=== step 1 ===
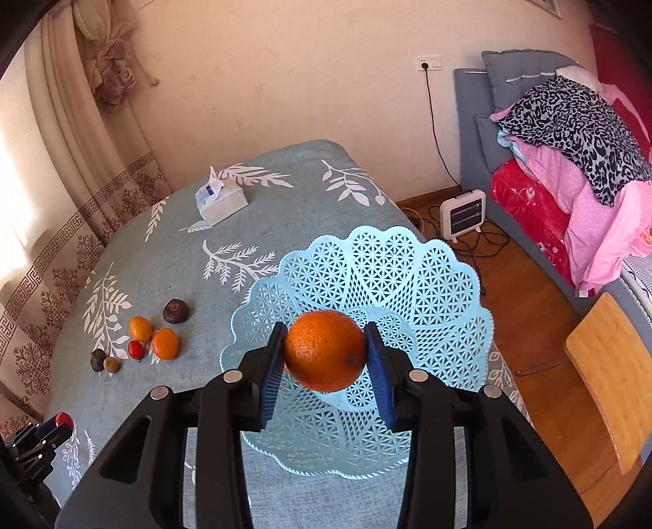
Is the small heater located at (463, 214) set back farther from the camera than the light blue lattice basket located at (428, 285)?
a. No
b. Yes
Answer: b
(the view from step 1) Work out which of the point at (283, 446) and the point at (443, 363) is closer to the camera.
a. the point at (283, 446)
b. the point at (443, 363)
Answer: a
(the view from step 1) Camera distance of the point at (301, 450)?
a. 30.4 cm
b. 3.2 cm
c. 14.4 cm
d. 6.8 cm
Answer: c
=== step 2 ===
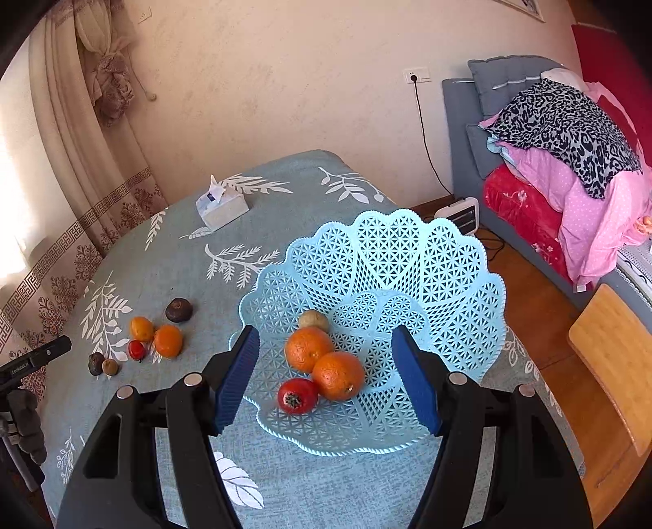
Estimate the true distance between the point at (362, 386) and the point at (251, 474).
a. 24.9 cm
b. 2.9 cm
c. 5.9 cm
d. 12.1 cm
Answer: d
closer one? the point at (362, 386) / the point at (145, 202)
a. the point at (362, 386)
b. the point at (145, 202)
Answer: a
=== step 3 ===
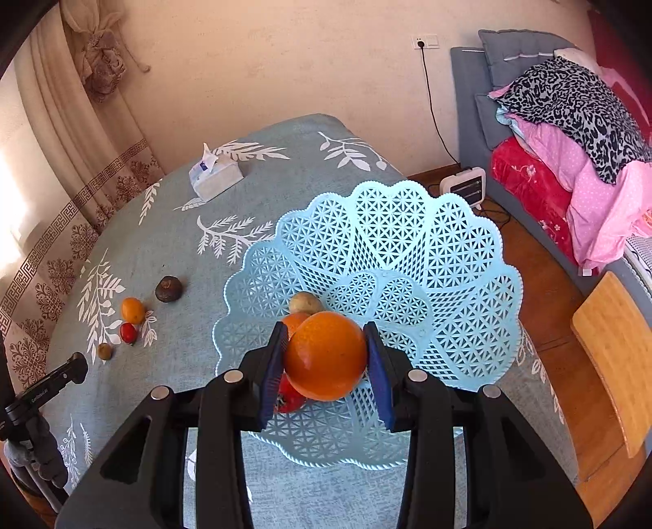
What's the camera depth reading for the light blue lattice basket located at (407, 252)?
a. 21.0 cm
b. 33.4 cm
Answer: a
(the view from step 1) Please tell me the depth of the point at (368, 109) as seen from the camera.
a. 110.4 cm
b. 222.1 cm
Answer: a
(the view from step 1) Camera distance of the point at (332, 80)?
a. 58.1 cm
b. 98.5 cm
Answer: b
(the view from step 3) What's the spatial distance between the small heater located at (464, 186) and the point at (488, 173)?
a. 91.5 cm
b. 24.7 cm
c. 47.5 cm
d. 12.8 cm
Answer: b
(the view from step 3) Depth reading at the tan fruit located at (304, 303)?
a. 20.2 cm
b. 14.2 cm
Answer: a
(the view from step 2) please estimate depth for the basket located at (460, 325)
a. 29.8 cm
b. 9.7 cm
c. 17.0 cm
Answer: c
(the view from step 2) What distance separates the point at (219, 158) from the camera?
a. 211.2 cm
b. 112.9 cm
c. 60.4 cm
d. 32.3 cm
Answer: b
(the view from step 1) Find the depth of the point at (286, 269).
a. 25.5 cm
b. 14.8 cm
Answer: a
